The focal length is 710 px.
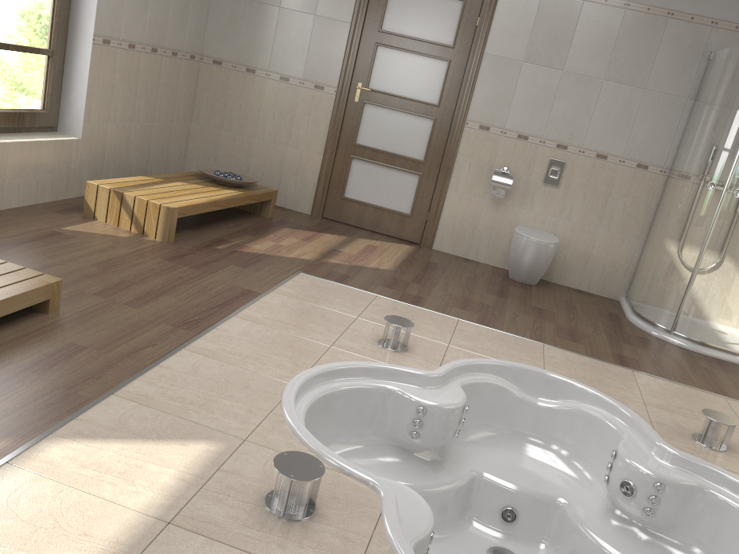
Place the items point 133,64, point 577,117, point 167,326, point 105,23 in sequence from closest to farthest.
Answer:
point 167,326, point 105,23, point 133,64, point 577,117

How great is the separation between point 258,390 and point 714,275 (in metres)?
3.27

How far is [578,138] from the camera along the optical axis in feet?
17.6

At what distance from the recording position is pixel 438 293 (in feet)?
14.9

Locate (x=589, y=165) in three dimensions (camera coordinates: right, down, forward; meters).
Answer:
(1.68, -0.85, 5.38)

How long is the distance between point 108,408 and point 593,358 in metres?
2.71

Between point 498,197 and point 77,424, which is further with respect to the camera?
point 498,197

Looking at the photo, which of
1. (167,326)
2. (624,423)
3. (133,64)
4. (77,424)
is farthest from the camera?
(133,64)

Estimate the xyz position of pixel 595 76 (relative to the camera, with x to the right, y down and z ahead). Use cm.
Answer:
(167, -148, 524)

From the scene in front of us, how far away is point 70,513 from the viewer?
69.9 inches

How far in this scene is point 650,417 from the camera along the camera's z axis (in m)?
3.33

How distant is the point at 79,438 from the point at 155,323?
989 mm

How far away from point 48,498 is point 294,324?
171 centimetres

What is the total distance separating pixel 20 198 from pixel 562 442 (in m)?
3.40

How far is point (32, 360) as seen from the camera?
8.12 ft

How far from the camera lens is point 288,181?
5.96m

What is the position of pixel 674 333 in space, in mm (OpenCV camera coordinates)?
(2036, 379, 4717)

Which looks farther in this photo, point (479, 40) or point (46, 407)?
point (479, 40)

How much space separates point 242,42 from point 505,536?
4.37 meters

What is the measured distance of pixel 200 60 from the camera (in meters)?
5.90

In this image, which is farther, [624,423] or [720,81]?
[720,81]

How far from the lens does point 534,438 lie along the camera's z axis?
140 inches

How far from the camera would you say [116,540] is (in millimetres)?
1719
